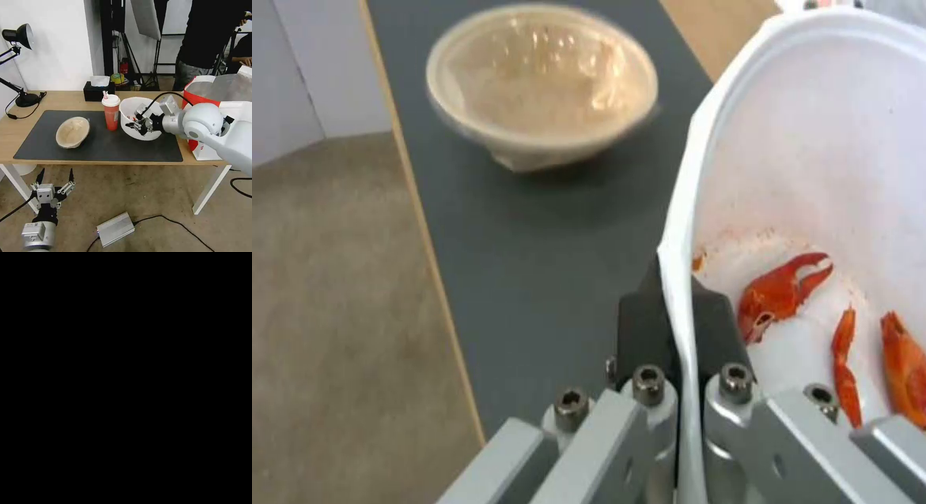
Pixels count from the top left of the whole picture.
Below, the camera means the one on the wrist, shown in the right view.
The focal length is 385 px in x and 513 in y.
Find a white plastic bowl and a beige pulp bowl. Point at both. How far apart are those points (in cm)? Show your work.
White plastic bowl: at (877, 180), depth ≈ 19.3 cm
Beige pulp bowl: at (543, 82), depth ≈ 40.8 cm
Offset across the image ≈ 24.9 cm
Depth offset = 40.8 - 19.3 = 21.5 cm
Distance = √(offset across the image² + depth offset²) = √(24.9² + 21.5²) = 32.9 cm
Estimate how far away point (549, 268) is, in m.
0.357
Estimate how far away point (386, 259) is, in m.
1.063
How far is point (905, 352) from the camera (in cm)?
19.5
